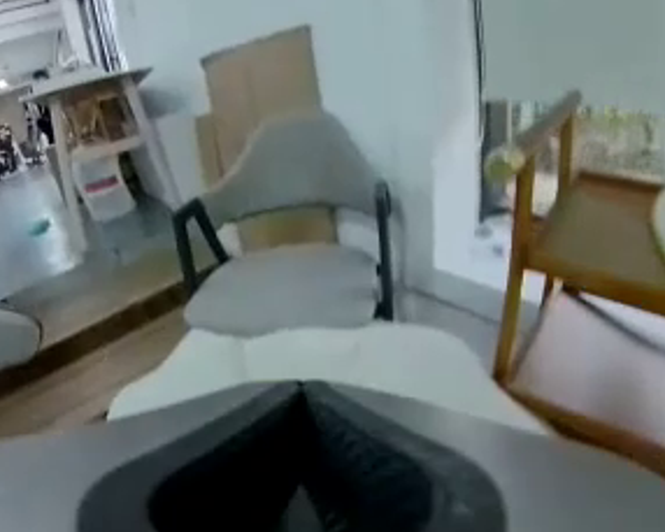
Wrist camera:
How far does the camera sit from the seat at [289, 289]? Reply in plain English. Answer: The depth is 767 mm.
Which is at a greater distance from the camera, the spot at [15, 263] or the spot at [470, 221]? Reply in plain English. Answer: The farther one is the spot at [15, 263].
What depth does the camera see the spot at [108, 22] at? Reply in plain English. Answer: Its depth is about 2616 mm.
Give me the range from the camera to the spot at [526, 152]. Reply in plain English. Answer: Close to 318 mm.
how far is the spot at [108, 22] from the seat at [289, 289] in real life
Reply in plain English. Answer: Around 3812 mm.
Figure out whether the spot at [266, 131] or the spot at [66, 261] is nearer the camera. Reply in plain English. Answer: the spot at [266, 131]
